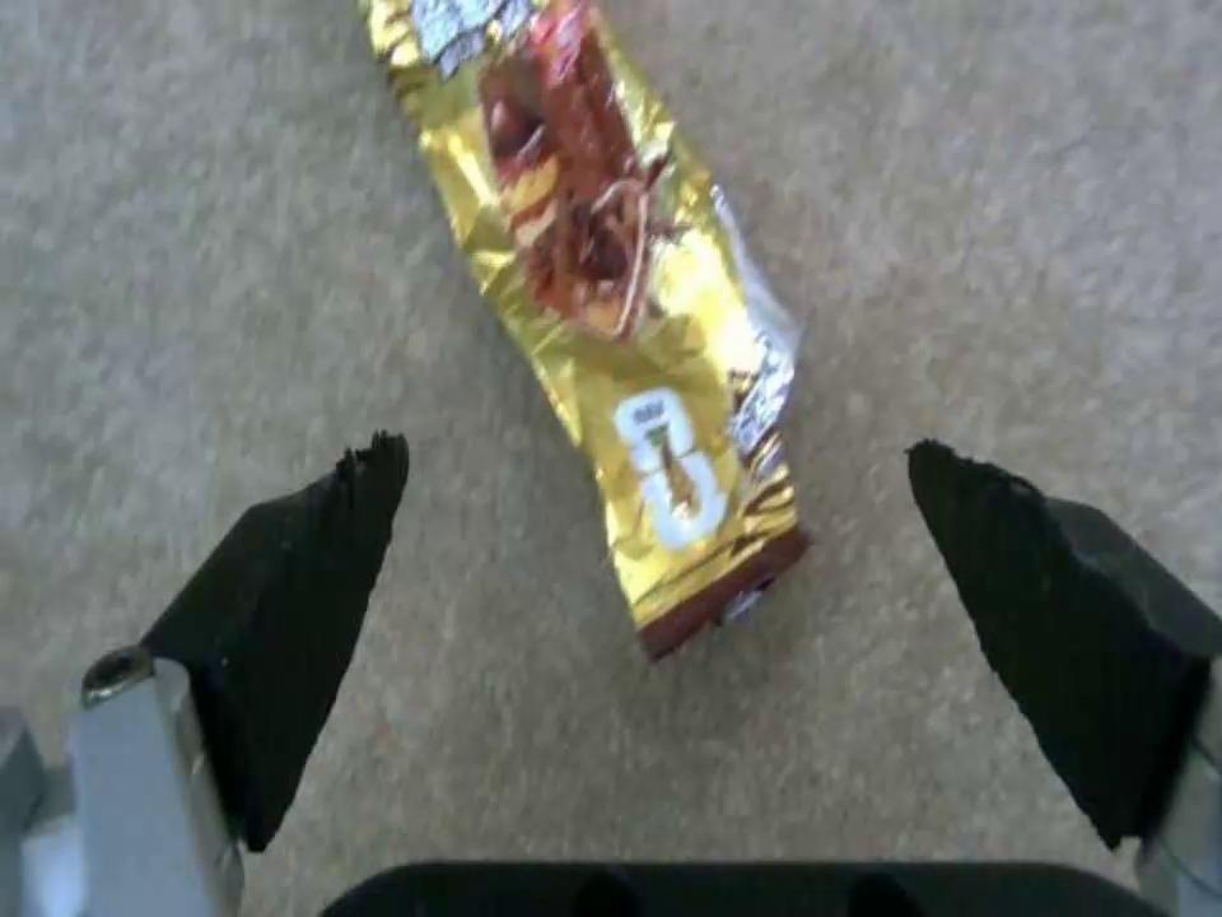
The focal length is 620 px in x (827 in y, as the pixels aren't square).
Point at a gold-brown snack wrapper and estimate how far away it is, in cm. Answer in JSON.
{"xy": [592, 224], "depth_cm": 17.8}
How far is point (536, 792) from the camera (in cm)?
15.1
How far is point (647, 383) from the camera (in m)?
0.16
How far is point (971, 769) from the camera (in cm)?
15.4
